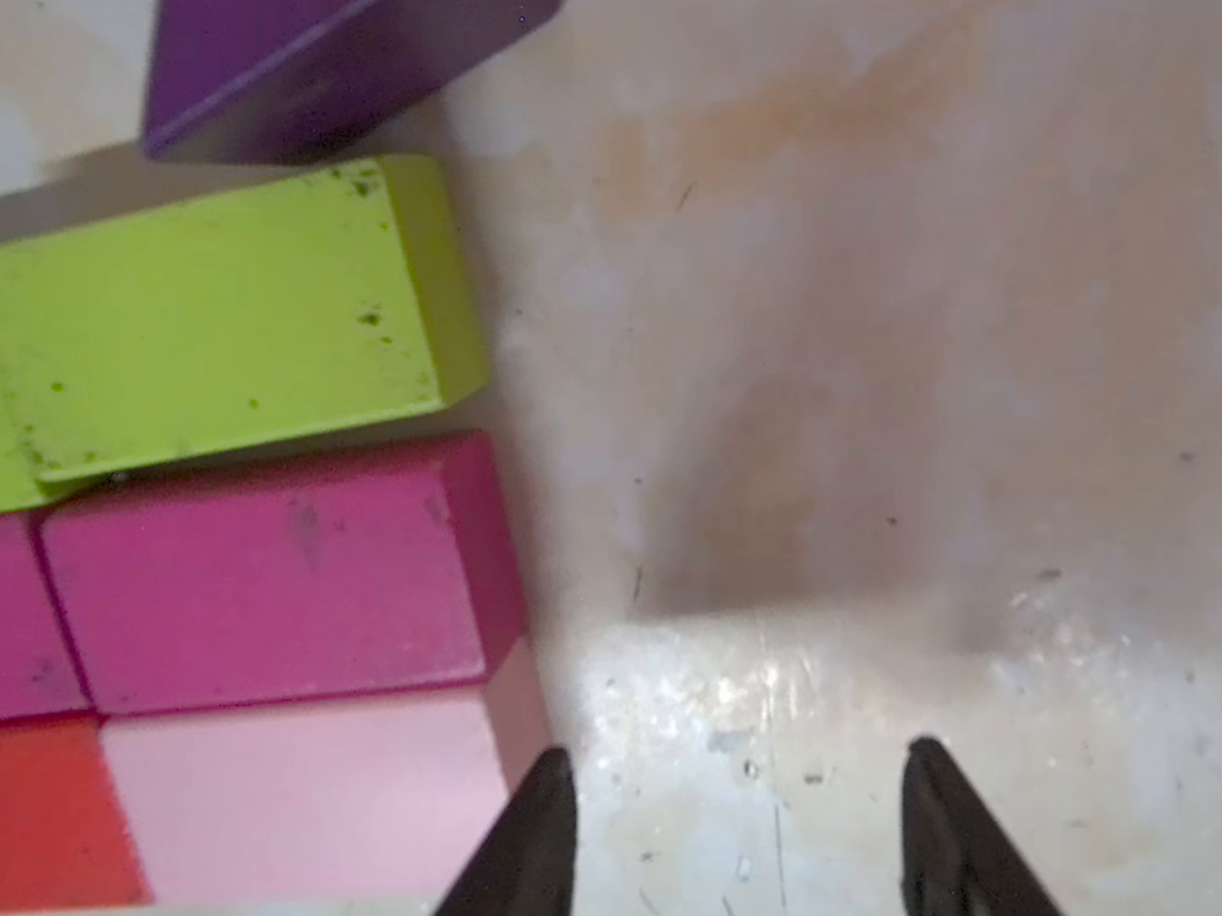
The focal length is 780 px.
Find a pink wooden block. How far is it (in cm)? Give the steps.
Pixel: (320, 799)
Endpoints: (318, 702), (355, 898)
Size in the image = sqrt((355 - 318)^2 + (898 - 702)^2) = 199 px
Actual size: about 2.9 cm
Depth = focal length * actual size / size in the image = 780 * 2.9 / 199 = 11.4 cm
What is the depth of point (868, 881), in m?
0.120
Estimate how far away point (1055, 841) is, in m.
0.115
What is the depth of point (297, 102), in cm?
8.5
